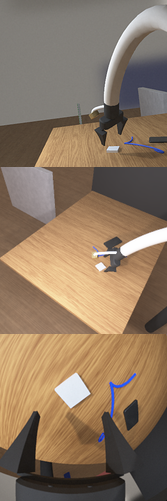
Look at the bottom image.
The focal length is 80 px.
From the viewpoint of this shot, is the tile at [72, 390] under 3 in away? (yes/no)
No.

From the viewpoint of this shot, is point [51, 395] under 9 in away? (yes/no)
Yes.

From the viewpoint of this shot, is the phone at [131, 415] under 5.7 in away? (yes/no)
No.

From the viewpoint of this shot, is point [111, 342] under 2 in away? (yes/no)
No.

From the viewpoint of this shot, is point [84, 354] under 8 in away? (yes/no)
Yes.

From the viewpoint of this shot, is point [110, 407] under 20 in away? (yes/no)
Yes.

